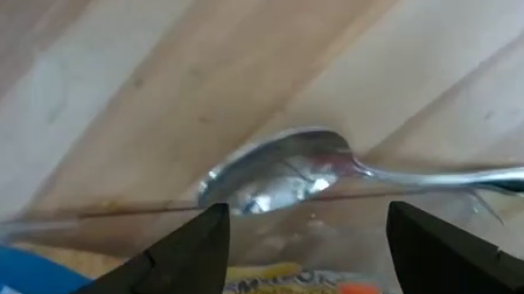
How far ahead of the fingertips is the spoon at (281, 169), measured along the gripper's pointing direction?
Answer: Estimated 1.1 inches.
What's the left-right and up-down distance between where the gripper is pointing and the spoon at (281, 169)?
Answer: Roughly 0.3 inches to the left and 0.1 inches up.
